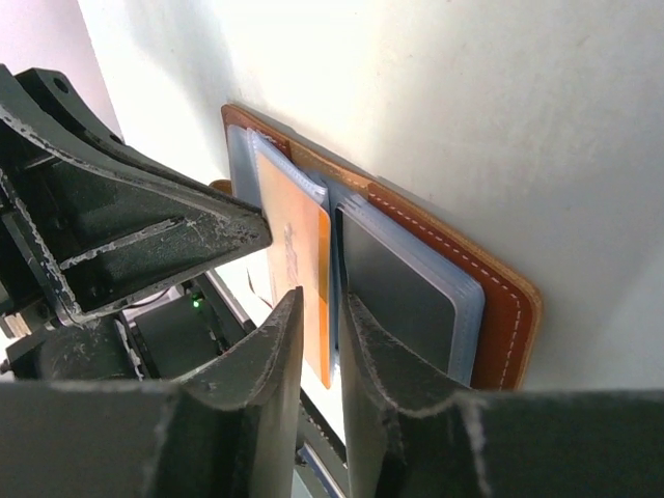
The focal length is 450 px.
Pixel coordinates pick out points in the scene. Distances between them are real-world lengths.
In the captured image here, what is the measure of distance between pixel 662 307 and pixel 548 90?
0.131 feet

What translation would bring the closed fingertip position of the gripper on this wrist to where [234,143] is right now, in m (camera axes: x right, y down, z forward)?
(-0.039, -0.064, 0.049)

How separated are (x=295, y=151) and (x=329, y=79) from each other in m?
0.035

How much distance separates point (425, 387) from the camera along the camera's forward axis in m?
0.074

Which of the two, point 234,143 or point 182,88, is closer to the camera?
point 234,143

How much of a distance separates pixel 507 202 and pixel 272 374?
2.24 inches

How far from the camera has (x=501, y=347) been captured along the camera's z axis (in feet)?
0.336

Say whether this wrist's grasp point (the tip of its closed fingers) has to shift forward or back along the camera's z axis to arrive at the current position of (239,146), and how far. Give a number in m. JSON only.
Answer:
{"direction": "forward", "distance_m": 0.047}

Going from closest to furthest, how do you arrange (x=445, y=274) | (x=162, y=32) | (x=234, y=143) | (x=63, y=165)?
(x=445, y=274)
(x=63, y=165)
(x=234, y=143)
(x=162, y=32)

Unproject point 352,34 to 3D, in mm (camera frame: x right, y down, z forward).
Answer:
(5, -53, 111)

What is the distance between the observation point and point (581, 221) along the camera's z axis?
78 millimetres

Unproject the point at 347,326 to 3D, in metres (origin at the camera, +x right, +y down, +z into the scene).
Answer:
(0.004, 0.019, 0.113)

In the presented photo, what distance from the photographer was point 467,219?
0.102 m

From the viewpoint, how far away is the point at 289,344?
10.0 cm

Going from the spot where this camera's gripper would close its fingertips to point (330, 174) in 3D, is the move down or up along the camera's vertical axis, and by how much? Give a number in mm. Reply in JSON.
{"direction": "up", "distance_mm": 40}

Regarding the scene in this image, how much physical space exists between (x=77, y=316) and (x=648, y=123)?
0.606 feet

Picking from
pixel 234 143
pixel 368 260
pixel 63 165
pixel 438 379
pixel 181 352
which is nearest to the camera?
pixel 438 379

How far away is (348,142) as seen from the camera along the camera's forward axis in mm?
130

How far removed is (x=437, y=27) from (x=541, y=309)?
60mm

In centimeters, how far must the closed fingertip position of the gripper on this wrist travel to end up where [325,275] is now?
0.9

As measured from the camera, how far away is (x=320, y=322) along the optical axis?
173mm

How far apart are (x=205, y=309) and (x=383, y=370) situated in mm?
314

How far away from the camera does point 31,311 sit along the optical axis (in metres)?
0.164

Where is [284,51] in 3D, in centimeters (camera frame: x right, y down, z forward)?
(-1.5, -6.2, 14.0)

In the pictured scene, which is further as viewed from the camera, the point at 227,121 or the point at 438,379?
the point at 227,121

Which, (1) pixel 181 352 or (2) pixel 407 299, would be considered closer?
(2) pixel 407 299

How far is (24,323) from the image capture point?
0.525 ft
